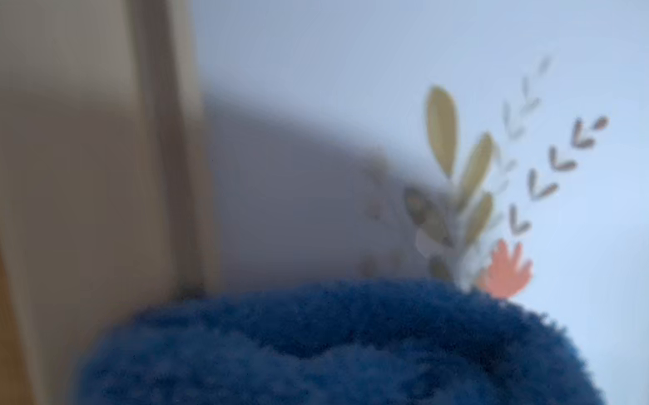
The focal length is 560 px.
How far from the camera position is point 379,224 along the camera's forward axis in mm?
95

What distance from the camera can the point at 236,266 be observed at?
87 mm

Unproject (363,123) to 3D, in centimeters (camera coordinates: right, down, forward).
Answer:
(0.6, -1.1, 9.2)

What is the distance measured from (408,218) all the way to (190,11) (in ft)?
0.15

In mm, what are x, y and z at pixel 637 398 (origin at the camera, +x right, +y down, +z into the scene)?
(71, 42, 121)

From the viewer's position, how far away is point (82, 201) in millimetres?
76

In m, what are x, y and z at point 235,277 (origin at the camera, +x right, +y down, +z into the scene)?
(-0.014, 0.011, 0.087)

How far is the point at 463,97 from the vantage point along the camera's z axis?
98 millimetres

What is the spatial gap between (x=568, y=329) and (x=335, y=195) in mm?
57

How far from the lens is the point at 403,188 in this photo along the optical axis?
96mm

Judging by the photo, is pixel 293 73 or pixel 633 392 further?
pixel 633 392

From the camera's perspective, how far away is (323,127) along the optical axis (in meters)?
0.09

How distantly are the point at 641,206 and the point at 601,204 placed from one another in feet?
0.04

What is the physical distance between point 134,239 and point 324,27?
4.1 cm

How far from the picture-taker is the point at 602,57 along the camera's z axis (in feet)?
0.35

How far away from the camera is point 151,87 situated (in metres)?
0.08

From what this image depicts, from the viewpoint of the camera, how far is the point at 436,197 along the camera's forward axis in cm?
9.8

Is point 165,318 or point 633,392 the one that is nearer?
point 165,318

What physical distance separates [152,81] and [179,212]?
0.66 inches

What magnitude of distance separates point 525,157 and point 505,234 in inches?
0.53
